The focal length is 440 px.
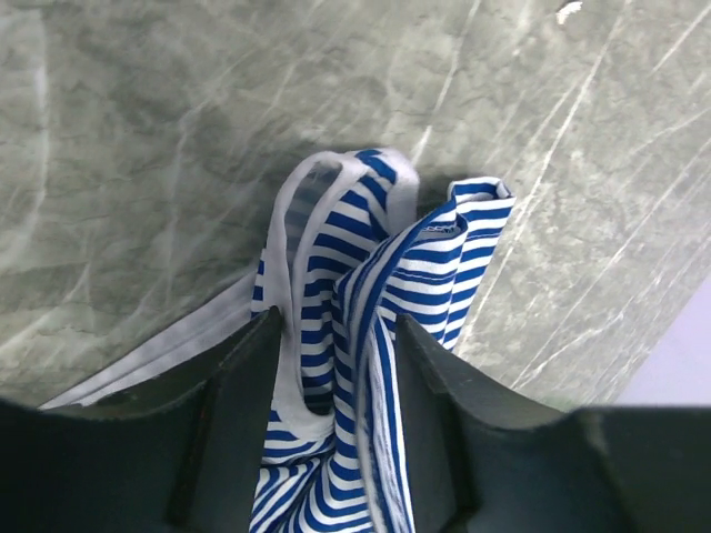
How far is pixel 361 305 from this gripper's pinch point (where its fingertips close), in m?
0.01

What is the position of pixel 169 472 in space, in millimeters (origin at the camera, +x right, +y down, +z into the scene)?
(-26, 29, 62)

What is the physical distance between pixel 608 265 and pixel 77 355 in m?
0.38

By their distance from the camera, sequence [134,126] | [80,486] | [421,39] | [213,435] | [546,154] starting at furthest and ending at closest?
[546,154]
[421,39]
[134,126]
[213,435]
[80,486]

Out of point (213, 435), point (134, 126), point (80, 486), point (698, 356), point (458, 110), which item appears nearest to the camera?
point (80, 486)

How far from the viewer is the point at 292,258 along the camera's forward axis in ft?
0.50

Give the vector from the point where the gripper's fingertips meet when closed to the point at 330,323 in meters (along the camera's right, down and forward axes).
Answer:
(-0.003, 0.004, 0.021)

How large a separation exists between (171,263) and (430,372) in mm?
93

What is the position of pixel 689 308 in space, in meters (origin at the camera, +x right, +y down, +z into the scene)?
(0.501, 0.058, 0.642)

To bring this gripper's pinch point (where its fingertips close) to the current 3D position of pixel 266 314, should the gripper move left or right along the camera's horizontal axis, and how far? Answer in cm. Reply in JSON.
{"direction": "left", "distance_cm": 2.2}

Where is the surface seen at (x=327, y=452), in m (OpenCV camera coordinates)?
(-0.012, 0.083, 0.198)

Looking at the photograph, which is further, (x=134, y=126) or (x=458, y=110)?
(x=458, y=110)

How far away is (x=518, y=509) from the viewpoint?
0.05 meters

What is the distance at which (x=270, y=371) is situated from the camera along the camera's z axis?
12.9cm

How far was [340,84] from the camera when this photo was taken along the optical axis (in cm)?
14.5

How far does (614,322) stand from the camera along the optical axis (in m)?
0.46

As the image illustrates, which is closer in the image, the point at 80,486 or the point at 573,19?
the point at 80,486

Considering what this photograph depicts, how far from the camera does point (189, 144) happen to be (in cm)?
12.6

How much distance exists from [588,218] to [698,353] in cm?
49.4

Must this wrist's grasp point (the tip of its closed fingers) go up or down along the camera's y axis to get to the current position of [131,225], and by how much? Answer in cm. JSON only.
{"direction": "up", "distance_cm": 3.1}

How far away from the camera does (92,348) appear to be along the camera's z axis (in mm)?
139

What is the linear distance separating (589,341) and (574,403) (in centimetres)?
12.6

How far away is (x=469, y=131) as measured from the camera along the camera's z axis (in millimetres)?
190

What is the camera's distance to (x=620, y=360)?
55.0 cm

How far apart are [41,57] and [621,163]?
0.32 meters

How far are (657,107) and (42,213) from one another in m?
0.34

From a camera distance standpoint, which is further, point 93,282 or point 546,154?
point 546,154
